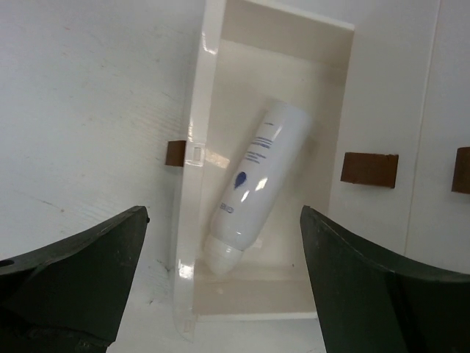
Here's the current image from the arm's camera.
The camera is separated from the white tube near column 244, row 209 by 250 mm.
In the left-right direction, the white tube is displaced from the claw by 14 mm to the right.
